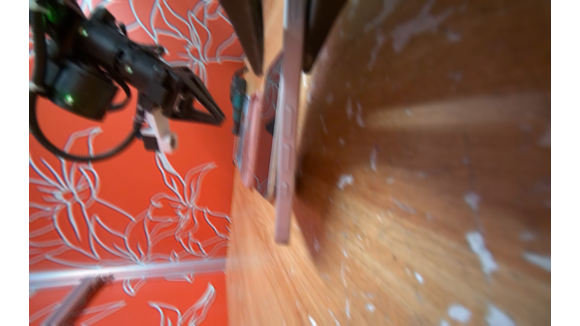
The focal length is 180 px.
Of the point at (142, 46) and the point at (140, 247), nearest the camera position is the point at (142, 46).
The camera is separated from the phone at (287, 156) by 8.2 centimetres.
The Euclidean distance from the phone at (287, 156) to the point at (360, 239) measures 4.8 centimetres.
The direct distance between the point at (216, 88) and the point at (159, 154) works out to 26.9 centimetres.
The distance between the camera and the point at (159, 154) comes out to 58.5 centimetres.
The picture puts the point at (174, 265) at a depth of 64.8 centimetres.
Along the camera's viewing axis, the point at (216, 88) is 60.8 centimetres out.
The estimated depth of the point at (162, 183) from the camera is 60.2 centimetres.
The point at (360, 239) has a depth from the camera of 8.1 centimetres.
